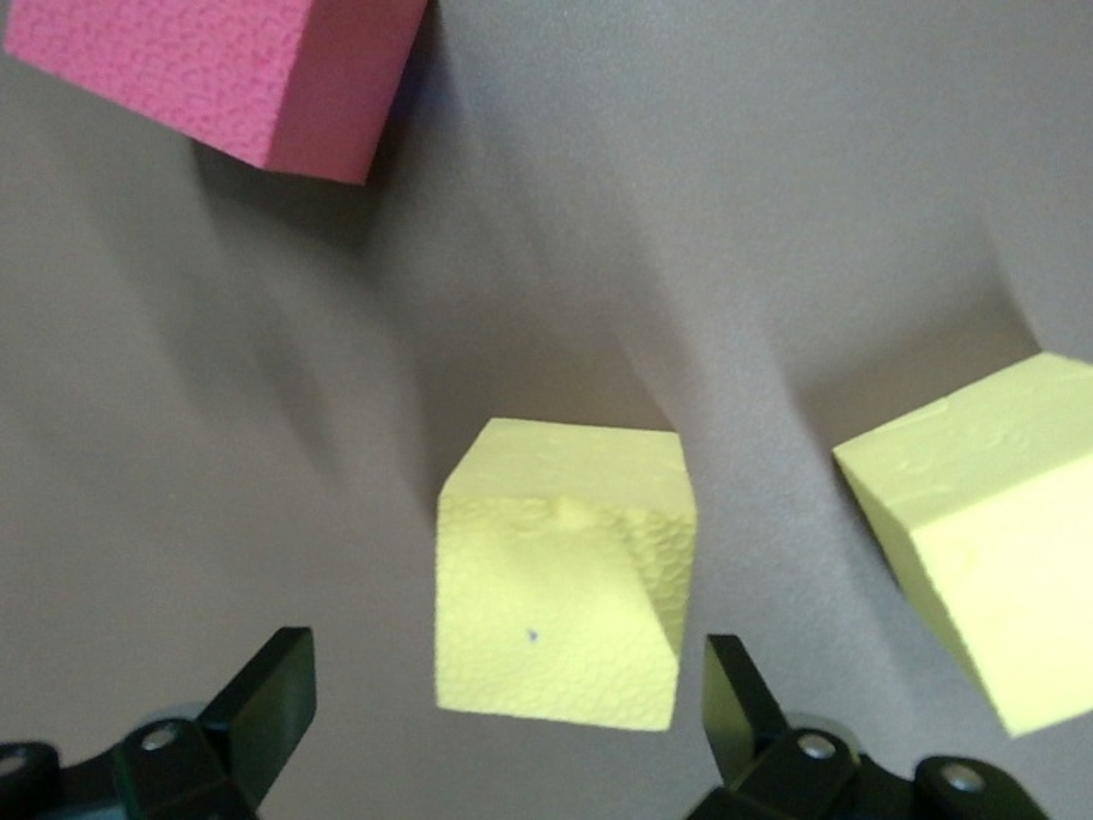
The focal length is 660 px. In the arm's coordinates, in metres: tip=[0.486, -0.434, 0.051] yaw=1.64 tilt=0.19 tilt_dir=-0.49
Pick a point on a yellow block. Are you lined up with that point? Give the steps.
Yellow block: at (566, 600)
Spot straight below the gripper: (510, 667)
Error right in the picture: about 0.015 m
Error up in the picture: about 0.022 m
Picture right, in the arm's axes = (cos(yaw), sin(yaw)) = (cos(1.64), sin(1.64)) = (-0.069, 0.998)
Picture up, in the arm's axes = (-sin(yaw), cos(yaw)) = (-0.998, -0.069)
Move = error right * picture right + error up * picture up = 0.015 * (-0.069, 0.998) + 0.022 * (-0.998, -0.069) = (-0.023, 0.013) m
New position = tip + move = (0.486, -0.434) + (-0.023, 0.013) = (0.463, -0.421) m
Distance to move = sqrt((-0.023)^2 + 0.013^2) = 0.026 m
Lined up (within 0.02 m)? 0.026 >= 0.02, so no
